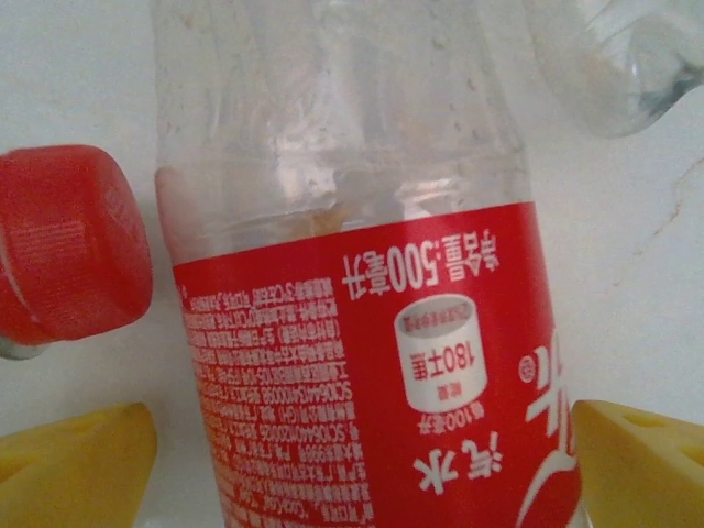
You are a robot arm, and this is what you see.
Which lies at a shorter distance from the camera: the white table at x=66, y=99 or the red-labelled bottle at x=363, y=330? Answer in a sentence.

The red-labelled bottle is closest.

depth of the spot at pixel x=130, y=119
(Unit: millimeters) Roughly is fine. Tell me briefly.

Somewhere near 100 mm.

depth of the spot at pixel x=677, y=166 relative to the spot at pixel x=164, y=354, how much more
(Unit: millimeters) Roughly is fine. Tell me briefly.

33 mm farther.

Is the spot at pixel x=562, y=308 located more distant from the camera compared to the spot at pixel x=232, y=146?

yes

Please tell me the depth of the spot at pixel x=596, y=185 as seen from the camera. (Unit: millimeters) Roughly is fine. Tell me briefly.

Depth: 128 mm.

